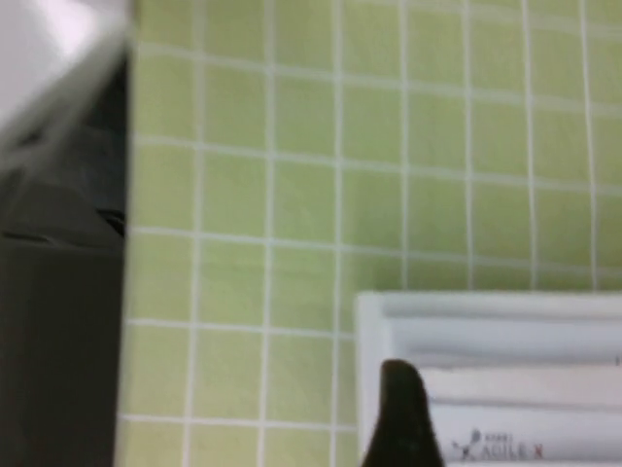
Input: what depth is the surface at (195,440) at
Output: 31.2 centimeters
Input: Checking: how far is the surface at (284,444) from my camera right now?
Output: 31.8 centimeters
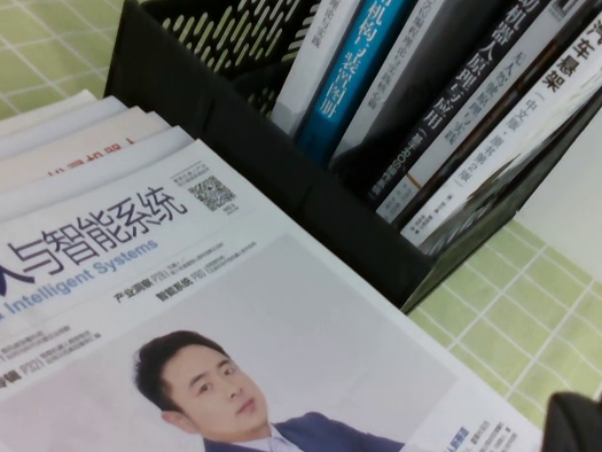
Input: what depth is the surface at (482,96) at
Output: 34.4 centimeters
Input: Checking: how far is the surface at (327,262) from my camera right now?
Output: 38.1 centimeters
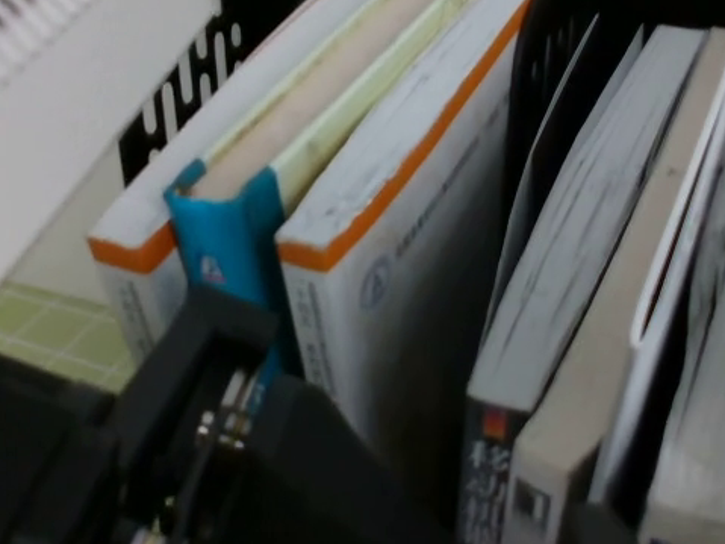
Input: what depth is the surface at (426,397) at
Output: 27.8 centimeters
Input: Checking: how far is the surface at (5,329) from my camera right now?
Output: 63.6 centimeters
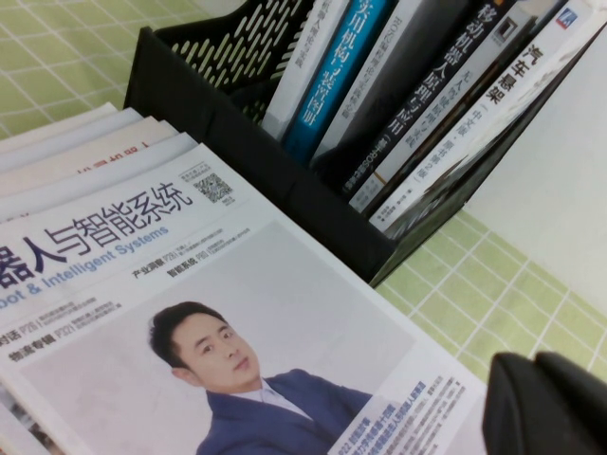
Input: what depth is the surface at (161,86) at
Output: 41.9 centimeters
Input: Checking: how far is the surface at (82,25) from my camera right now?
Output: 54.5 centimeters
